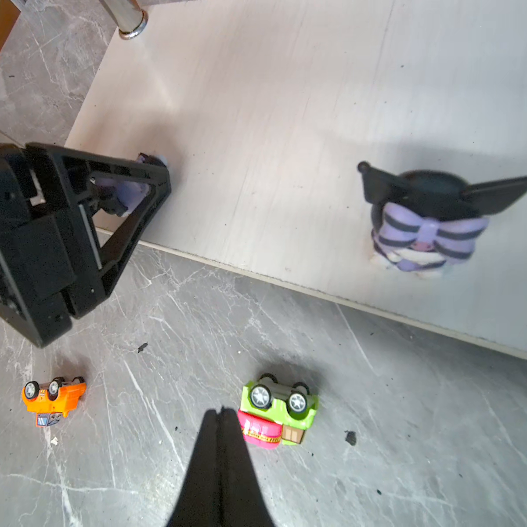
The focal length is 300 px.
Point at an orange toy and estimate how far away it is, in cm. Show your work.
Location: (52, 403)
Endpoints: (26, 405), (79, 397)
Span in the image = sqrt((79 - 26)^2 + (405 - 397)^2) = 54 px
True span: about 4.3 cm
Distance from the camera = focal length * true span / span in the image = 300 * 4.3 / 54 = 23.9 cm
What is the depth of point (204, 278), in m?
0.251
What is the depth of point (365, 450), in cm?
18.3
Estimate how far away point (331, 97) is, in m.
0.182
